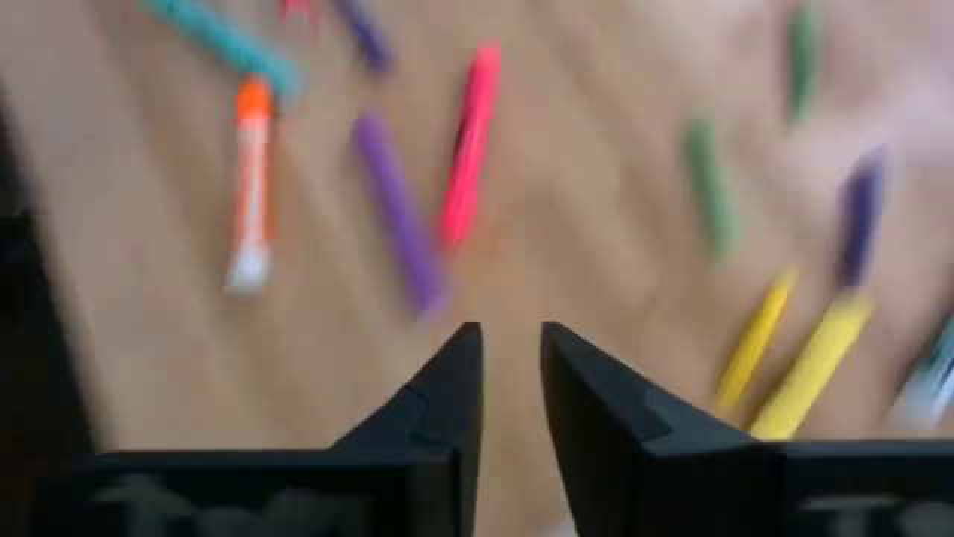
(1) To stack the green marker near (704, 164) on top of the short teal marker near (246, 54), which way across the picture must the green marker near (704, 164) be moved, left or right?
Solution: left
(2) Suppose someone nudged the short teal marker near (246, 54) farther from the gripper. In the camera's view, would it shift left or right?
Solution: left
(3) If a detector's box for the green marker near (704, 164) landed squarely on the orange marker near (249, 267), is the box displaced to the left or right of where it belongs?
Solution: left
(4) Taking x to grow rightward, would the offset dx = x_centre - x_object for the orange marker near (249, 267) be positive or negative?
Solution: positive
